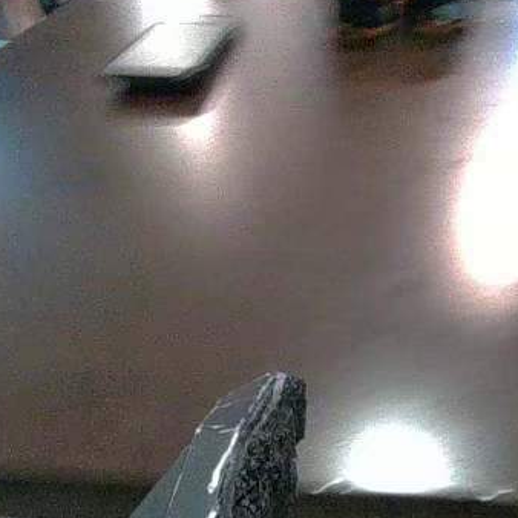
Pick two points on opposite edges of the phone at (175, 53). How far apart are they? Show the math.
Physical size ~ 8.5 cm
Edges: (111, 61), (226, 47)
Size in the image = sqrt((226 - 111)**2 + (61 - 47)**2) = 116 px
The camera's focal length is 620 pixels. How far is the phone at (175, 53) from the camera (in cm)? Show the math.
Depth = focal length * physical size / size in the image = 620 * 8.5 / 116 = 45.4 cm
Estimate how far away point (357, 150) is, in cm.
36.0
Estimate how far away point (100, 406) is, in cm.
22.3
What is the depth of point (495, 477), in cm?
19.2
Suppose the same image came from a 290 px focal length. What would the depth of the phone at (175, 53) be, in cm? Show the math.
Depth = focal length * physical size / size in the image = 290 * 8.5 / 116 = 21.2 cm
